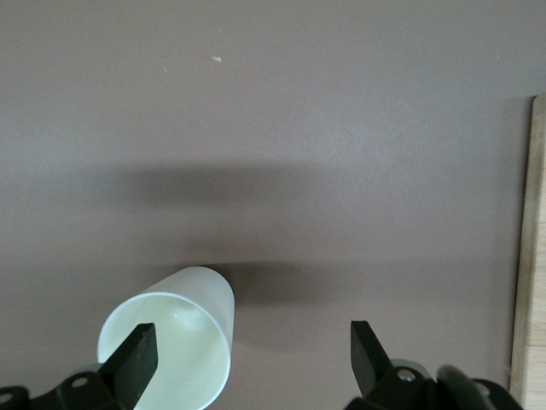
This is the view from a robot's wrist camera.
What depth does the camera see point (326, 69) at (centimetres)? Close to 23.7 centimetres.
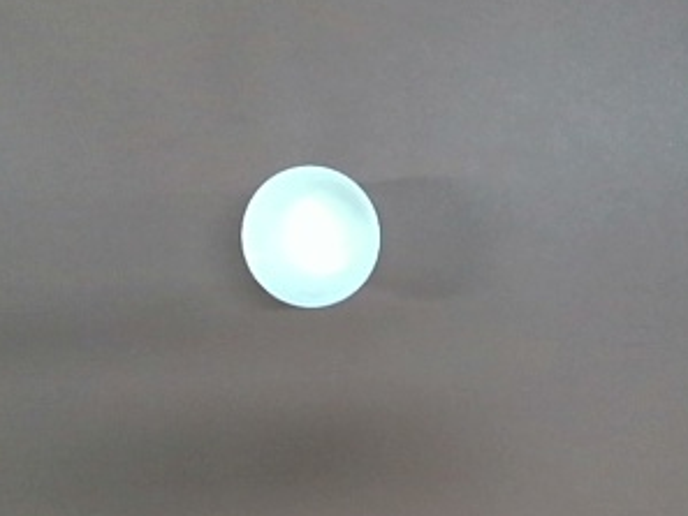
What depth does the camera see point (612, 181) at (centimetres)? Close to 55.0 centimetres.
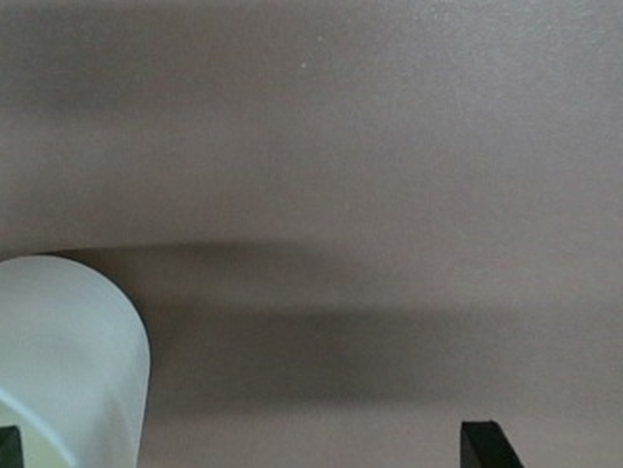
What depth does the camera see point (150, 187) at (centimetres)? Close to 19.3 centimetres.
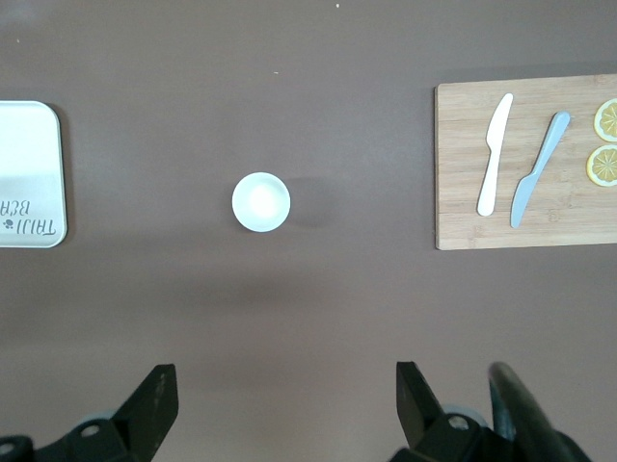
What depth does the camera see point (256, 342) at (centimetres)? Close to 59.2 centimetres.
